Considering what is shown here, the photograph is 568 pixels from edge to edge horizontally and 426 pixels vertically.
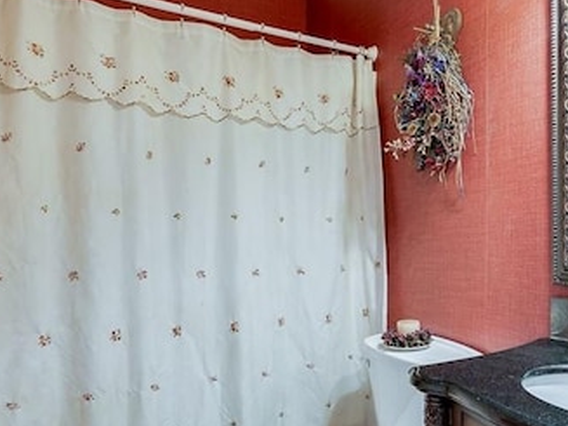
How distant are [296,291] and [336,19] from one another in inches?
50.4

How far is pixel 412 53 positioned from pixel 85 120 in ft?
3.48

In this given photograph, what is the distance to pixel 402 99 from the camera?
150 cm

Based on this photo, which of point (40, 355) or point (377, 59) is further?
point (377, 59)

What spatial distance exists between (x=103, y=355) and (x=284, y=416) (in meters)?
0.67

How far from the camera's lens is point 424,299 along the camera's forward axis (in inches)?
61.5

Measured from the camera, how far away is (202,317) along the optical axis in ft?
5.54

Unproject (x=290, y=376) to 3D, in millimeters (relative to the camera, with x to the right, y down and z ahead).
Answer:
(38, 632, 1772)

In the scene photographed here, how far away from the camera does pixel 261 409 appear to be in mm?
1726

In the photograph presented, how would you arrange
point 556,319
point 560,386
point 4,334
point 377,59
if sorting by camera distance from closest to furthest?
point 560,386 → point 556,319 → point 4,334 → point 377,59

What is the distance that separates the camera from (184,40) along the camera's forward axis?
172cm

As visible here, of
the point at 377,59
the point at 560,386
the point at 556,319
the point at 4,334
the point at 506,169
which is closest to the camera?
the point at 560,386

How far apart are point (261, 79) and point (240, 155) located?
0.30m

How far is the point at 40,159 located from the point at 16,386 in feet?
2.25

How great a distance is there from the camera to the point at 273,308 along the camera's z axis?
69.6 inches

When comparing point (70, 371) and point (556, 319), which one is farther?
point (70, 371)

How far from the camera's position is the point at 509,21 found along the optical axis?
1.21 meters

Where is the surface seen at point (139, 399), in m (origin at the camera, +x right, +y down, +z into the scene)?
(-0.46, 0.62, 1.61)

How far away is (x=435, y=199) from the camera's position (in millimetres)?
1519

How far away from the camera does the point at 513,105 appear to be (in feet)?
3.90

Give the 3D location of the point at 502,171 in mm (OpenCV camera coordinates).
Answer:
(615, -117, 1216)

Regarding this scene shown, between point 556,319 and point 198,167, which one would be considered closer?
point 556,319

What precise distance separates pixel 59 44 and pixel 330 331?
51.9 inches
